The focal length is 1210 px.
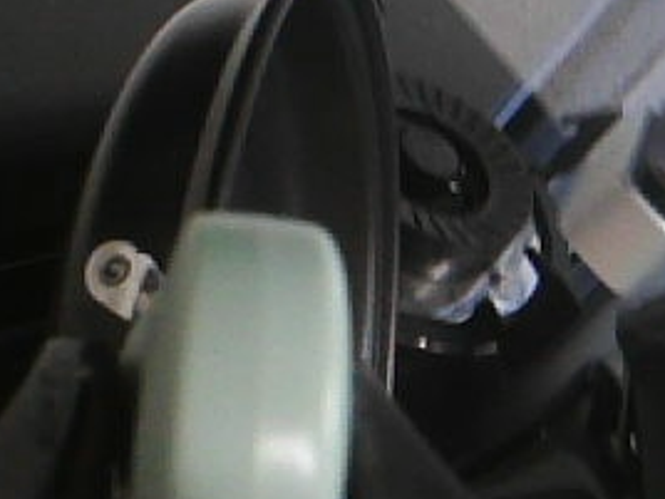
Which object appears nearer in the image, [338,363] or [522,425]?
[338,363]

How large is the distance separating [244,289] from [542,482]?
0.900 feet

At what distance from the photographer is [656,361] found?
1.128 ft

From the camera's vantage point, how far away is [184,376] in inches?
3.90

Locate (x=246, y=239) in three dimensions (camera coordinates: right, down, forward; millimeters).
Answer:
(-8, -1, 109)

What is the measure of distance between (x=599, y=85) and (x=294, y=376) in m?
0.697

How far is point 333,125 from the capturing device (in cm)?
27.5

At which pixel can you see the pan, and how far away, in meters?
(251, 90), 0.180 meters

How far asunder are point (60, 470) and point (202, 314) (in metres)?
0.017

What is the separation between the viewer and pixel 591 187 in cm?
32.0

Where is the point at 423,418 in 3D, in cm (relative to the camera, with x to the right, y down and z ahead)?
(3.6, 6.8, 50.8)

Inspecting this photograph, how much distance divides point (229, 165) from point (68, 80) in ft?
1.279

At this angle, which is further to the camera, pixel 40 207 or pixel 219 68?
pixel 40 207

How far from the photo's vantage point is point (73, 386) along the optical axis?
113 mm

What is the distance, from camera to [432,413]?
0.512 metres

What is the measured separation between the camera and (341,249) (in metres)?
0.287

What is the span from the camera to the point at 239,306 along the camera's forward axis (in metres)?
0.103
